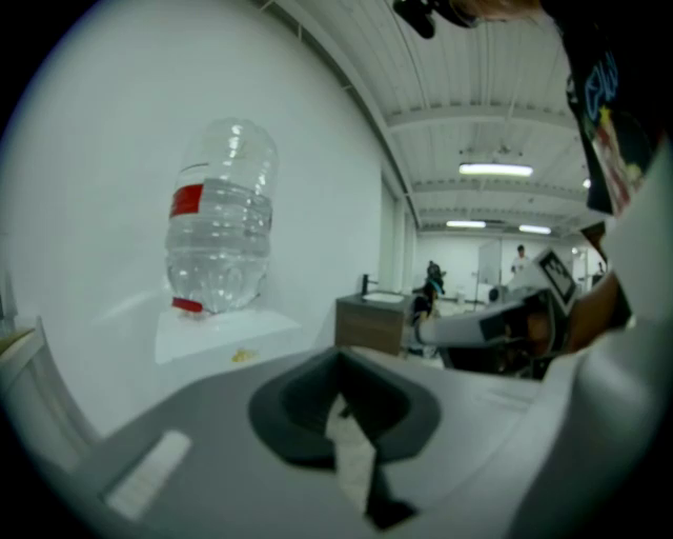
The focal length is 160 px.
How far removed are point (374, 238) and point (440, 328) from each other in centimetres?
169.4

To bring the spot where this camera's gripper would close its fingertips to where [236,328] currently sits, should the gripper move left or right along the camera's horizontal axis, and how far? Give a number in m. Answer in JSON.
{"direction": "left", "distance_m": 0.206}

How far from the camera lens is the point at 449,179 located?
9.143 feet

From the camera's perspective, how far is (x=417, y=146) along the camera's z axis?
81.27 inches

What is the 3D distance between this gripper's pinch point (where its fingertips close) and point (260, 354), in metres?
0.253

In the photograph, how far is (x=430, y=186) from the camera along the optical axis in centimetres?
310.2

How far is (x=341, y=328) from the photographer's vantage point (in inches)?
43.43

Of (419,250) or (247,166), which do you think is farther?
(419,250)

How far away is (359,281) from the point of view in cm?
141.7

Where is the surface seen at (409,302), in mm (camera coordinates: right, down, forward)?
(537, 249, 1129)

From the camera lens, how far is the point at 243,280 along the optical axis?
0.305 m

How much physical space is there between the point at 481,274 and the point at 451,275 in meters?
1.992

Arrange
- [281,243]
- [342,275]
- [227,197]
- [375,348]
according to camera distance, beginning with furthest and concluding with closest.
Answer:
[342,275] > [375,348] > [281,243] > [227,197]

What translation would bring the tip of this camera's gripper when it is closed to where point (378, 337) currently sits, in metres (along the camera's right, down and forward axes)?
(0.247, 0.383, 0.853)

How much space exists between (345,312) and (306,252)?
51.3 cm

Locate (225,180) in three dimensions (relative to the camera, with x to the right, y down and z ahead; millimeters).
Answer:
(-220, -174, 247)

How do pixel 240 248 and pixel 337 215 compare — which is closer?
pixel 240 248

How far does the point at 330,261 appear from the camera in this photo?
1.029 metres

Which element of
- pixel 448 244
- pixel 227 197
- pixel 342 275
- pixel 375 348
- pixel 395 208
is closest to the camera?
pixel 227 197

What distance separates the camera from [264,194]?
33.9 cm

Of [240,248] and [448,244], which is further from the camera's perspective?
[448,244]

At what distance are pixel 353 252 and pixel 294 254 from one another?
62.9 cm

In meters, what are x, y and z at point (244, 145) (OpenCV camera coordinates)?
(-0.206, -0.273, 0.266)

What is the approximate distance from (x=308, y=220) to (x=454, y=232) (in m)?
5.882

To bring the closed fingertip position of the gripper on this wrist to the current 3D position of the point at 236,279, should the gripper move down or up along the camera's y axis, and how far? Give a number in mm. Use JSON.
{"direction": "up", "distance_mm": 34}

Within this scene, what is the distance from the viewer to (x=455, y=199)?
347.7cm

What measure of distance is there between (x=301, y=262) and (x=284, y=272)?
0.116m
